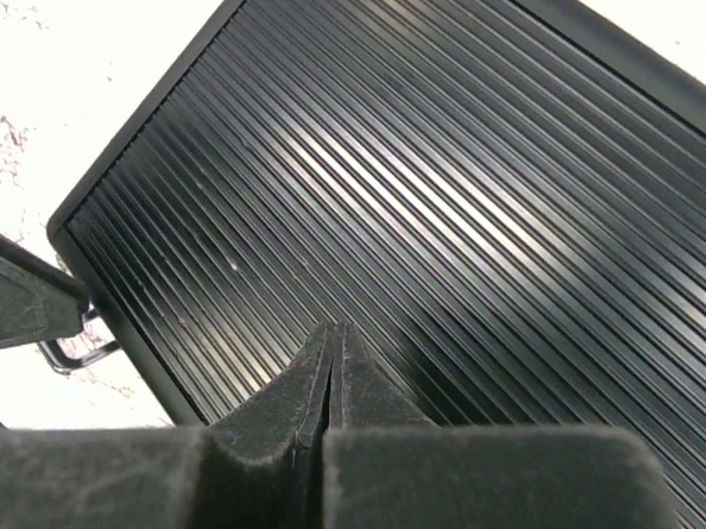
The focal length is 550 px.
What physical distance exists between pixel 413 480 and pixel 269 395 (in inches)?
2.59

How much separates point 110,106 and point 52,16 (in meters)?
0.091

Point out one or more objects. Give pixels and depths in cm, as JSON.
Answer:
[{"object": "ribbed lid", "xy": [469, 166], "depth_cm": 22.4}]

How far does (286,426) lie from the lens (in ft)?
0.264

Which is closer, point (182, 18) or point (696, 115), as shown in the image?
point (696, 115)

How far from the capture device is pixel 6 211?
13.66 inches

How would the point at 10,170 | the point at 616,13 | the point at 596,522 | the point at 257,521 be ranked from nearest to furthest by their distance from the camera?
1. the point at 596,522
2. the point at 257,521
3. the point at 616,13
4. the point at 10,170

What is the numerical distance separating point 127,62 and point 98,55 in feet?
0.085

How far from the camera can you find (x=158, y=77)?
31.4 centimetres

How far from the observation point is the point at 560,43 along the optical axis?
21.6cm

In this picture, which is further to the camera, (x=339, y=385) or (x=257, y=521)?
(x=339, y=385)

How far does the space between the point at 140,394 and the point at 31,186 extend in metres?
0.155

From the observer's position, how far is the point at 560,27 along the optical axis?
0.216m

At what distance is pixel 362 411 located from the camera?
8.7cm

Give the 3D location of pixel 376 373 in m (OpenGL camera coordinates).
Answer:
(0.004, -0.021, -0.105)

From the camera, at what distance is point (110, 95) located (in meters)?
0.326

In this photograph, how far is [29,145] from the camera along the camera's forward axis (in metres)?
0.347

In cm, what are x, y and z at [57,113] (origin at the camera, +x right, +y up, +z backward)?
(-18.4, 9.4, -34.1)
